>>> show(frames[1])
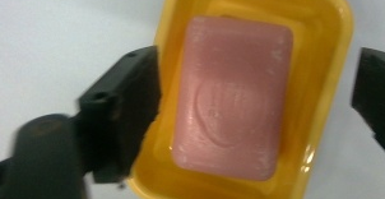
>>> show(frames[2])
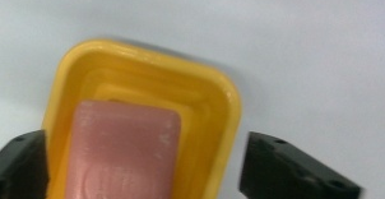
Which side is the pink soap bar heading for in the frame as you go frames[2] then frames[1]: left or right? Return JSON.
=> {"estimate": "right"}
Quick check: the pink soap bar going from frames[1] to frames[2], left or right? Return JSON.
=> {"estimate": "left"}
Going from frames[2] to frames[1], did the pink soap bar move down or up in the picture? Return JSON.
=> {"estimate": "up"}
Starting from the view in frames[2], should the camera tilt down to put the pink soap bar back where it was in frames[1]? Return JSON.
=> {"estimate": "yes"}
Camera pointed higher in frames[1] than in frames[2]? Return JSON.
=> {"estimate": "no"}
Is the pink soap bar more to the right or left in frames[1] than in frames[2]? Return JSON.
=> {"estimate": "right"}
